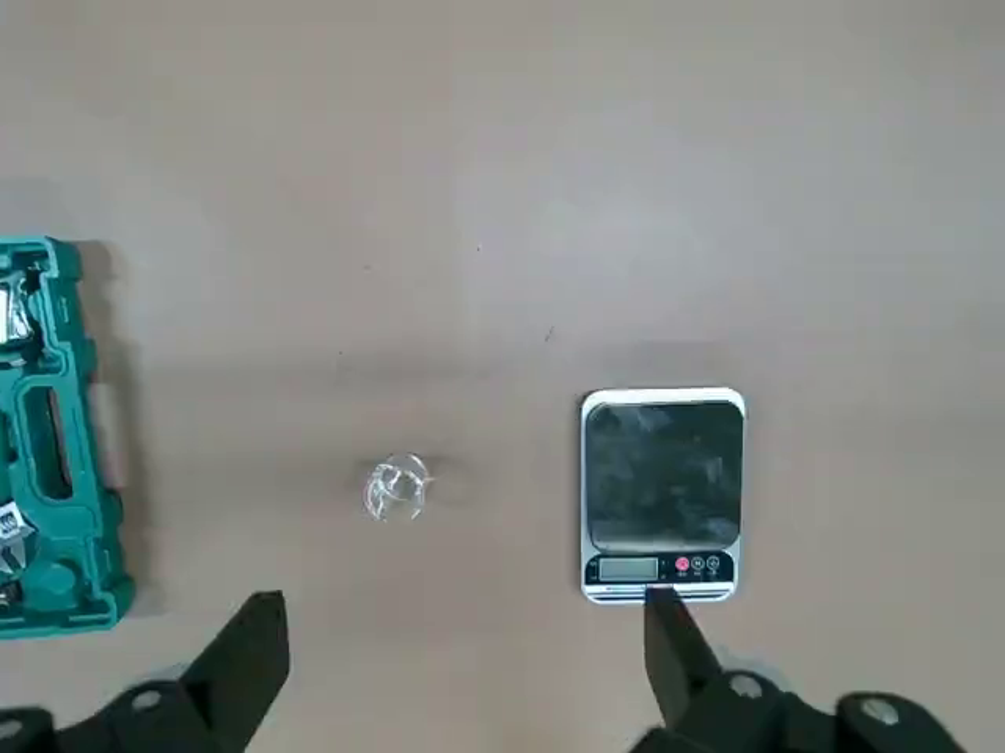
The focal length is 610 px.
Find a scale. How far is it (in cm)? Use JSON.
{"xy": [661, 451], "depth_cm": 53.0}
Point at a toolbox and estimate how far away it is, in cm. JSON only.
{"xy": [65, 581], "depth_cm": 53.8}
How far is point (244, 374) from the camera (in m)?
0.55
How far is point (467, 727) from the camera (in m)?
0.60
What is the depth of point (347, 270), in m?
0.53
